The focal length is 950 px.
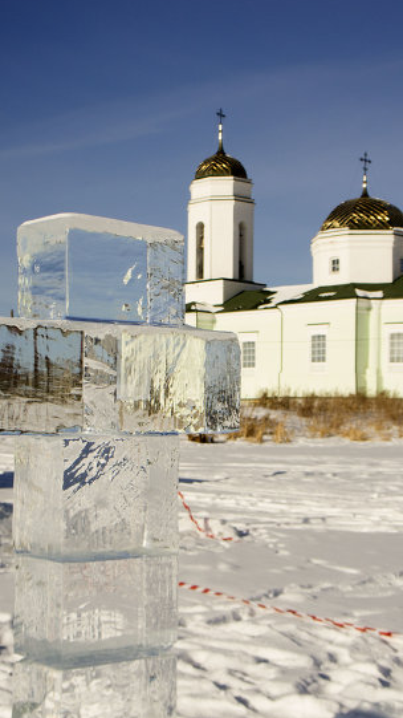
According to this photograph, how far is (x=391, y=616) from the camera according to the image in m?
5.50

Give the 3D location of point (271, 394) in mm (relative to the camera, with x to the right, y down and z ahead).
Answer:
(2857, 1470, 39125)

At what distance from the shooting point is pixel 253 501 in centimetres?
1142

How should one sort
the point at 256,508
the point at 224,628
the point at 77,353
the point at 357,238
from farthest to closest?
the point at 357,238 > the point at 256,508 > the point at 224,628 > the point at 77,353

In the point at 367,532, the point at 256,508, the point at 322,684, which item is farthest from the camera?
the point at 256,508

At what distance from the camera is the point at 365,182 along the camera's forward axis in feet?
144

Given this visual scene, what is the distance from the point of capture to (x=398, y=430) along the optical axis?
24.9 meters

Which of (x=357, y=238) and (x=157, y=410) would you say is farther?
(x=357, y=238)

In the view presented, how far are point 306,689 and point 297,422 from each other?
75.3 feet

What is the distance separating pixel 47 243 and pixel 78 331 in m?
0.37

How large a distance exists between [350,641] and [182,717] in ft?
4.90

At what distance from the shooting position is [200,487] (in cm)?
1283

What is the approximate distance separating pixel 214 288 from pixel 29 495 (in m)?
39.9

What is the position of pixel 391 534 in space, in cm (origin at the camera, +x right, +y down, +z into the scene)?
(179, 164, 884)

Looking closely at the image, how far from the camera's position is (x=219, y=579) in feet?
21.5

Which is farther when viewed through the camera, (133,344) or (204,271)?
(204,271)

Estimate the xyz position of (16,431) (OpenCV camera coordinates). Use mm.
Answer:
(-498, 197, 2577)

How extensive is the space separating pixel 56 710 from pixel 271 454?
16.9m

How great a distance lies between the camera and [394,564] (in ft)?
23.8

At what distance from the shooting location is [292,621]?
533 centimetres

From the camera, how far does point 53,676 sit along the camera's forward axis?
2.64 meters

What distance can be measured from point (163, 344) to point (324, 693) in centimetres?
203

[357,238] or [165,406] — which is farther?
[357,238]
